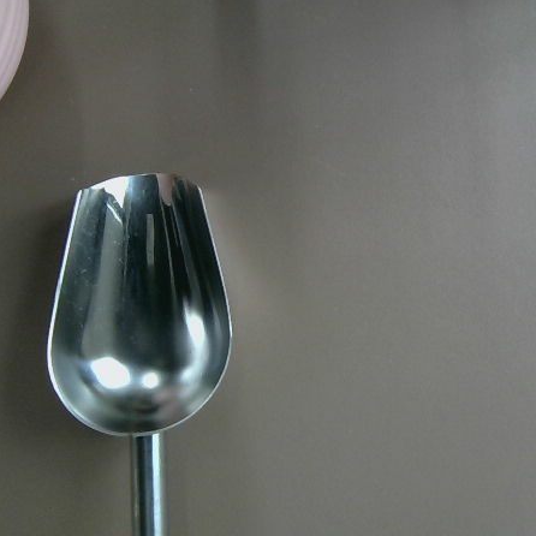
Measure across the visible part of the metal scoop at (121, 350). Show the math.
True size ≈ 9.8 cm
Endpoints: (48, 339), (227, 366)
Size in the image = √((227 - 48)² + (366 - 339)²) = 181 px
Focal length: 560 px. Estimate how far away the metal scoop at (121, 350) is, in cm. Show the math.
Depth = focal length × true size / size in the image = 560 × 9.8 / 181 = 30.3 cm
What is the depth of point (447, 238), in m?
0.36
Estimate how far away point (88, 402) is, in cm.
30.1
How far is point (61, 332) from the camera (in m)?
0.31
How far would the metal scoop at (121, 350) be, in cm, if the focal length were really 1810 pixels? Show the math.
Depth = focal length × true size / size in the image = 1810 × 9.8 / 181 = 98.0 cm
